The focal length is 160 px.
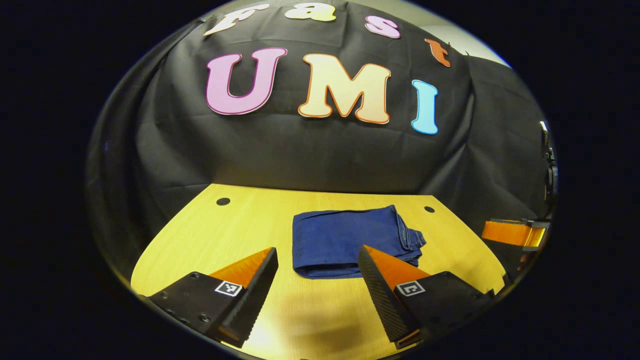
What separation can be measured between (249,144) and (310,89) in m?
0.31

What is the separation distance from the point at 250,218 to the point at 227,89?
1.699ft

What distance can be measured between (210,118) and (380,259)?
675mm

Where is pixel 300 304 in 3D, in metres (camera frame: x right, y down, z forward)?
(-0.036, 0.259, 0.217)

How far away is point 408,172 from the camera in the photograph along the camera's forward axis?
25.27 inches

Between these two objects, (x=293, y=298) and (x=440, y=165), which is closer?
(x=293, y=298)

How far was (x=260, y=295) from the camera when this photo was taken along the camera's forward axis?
8.0 centimetres

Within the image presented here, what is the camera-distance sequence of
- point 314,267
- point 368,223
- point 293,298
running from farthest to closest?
point 368,223 > point 314,267 > point 293,298

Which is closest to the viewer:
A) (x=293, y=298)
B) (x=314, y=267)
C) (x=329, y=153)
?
(x=293, y=298)

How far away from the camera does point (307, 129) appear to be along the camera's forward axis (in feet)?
1.71

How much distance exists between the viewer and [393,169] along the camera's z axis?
0.63 meters

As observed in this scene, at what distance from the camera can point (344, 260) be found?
29.0 centimetres

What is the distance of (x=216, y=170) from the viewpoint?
22.39 inches

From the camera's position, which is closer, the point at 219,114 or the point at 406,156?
the point at 219,114

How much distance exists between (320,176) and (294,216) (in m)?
0.22

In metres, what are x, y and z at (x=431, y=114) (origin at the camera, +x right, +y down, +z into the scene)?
(0.488, -0.345, 0.513)

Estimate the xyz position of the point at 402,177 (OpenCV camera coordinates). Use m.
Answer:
(0.374, -0.030, 0.654)

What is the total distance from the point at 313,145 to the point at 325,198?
235 millimetres

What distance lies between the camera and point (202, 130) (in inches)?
18.59

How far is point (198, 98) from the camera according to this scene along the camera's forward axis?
40.1 cm

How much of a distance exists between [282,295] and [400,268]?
0.26 meters

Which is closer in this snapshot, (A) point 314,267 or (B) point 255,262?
(B) point 255,262

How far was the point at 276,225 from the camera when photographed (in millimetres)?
448
